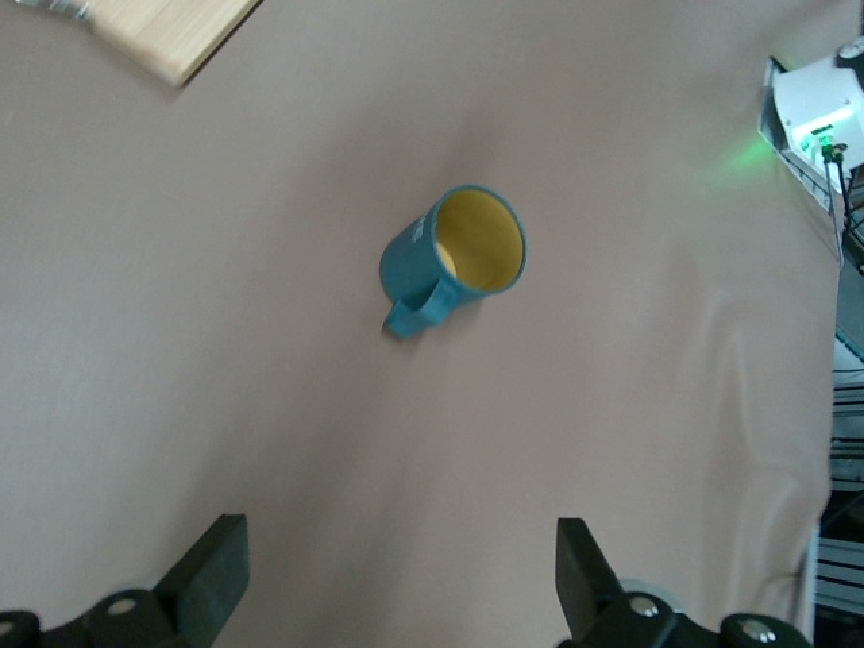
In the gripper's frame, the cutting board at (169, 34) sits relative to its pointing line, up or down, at 25 cm up.
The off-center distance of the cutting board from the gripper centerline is 18 cm to the left.
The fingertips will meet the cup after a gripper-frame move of 3 cm to the right, 10 cm up and 28 cm forward.
